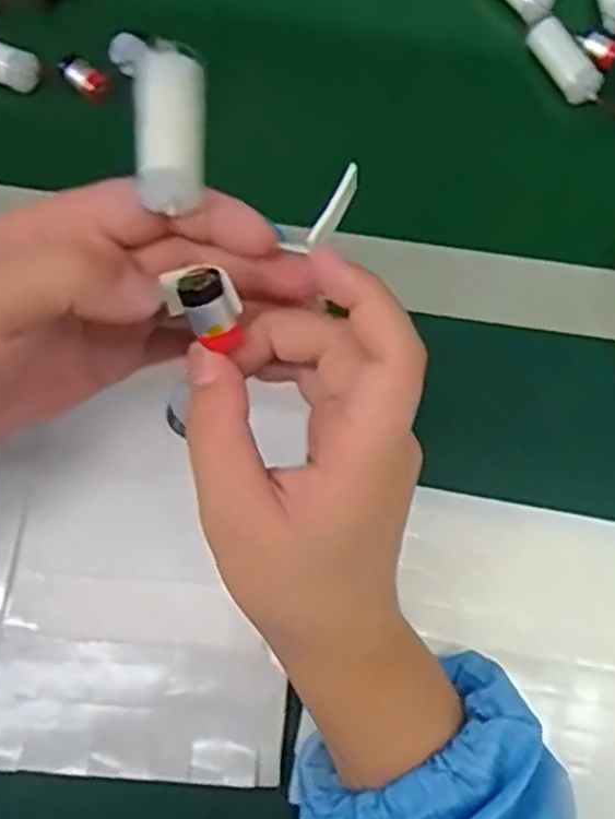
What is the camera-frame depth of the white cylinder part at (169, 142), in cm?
25.2
